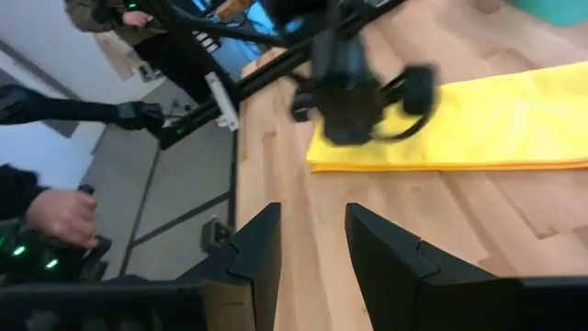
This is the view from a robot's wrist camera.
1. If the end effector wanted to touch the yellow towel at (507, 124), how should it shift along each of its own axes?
Right: 24.6 centimeters, down: 2.4 centimeters and forward: 25.2 centimeters
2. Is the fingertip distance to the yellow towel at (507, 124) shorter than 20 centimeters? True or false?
False
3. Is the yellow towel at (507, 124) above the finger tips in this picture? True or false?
True
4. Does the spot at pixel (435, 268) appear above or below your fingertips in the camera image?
Below
